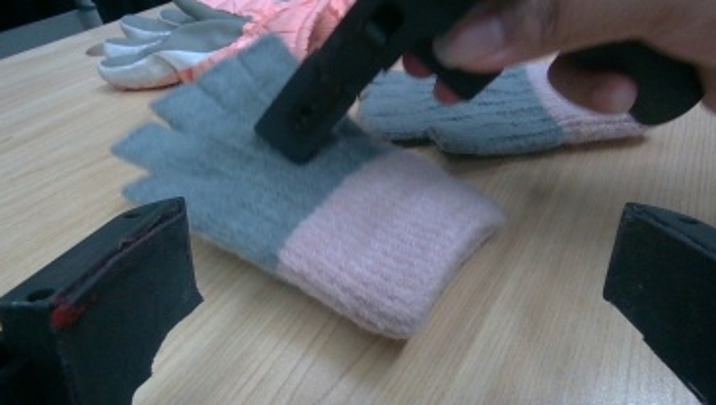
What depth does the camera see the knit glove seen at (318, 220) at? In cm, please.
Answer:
15.6 cm
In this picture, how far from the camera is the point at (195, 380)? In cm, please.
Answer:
13.9 cm
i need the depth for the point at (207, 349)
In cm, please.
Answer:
14.7 cm
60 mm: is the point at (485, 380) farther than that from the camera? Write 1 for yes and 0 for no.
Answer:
1
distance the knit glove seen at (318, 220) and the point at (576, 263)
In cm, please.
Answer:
10.1 cm
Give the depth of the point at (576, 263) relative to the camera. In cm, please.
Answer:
16.3 cm
